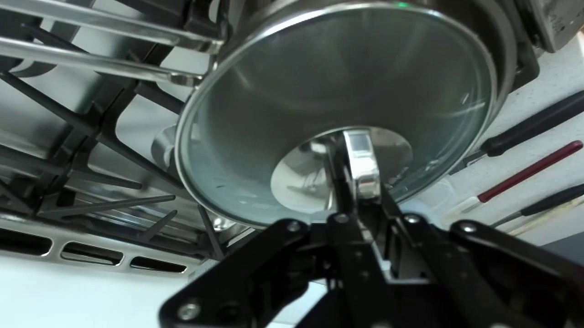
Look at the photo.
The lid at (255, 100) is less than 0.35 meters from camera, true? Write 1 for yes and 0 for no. 1
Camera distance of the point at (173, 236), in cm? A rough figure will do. 52 centimeters
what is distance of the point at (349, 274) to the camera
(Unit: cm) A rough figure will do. 9 centimeters
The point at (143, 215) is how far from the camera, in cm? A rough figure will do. 49 centimeters
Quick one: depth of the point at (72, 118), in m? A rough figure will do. 0.29 meters
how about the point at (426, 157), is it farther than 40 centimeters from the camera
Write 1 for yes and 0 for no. 0
